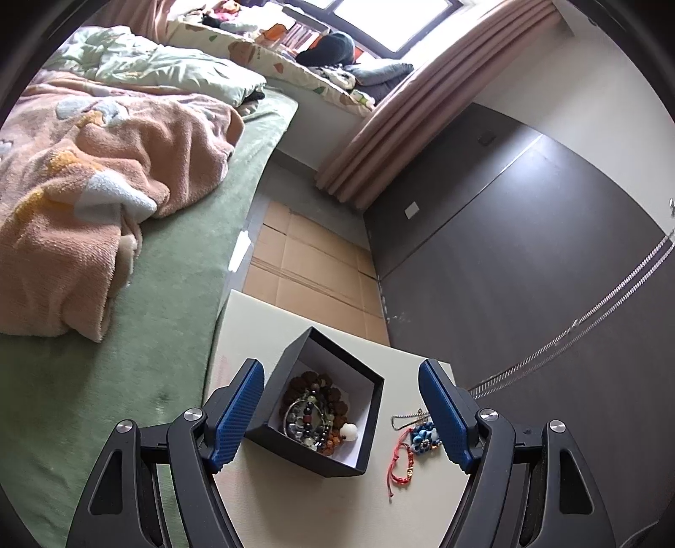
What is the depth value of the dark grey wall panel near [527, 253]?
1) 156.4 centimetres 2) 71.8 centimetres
2)
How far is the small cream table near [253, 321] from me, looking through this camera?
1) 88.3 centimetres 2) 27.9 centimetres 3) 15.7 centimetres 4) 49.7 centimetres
2)
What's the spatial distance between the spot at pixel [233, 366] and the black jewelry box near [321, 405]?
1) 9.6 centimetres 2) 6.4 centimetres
1)
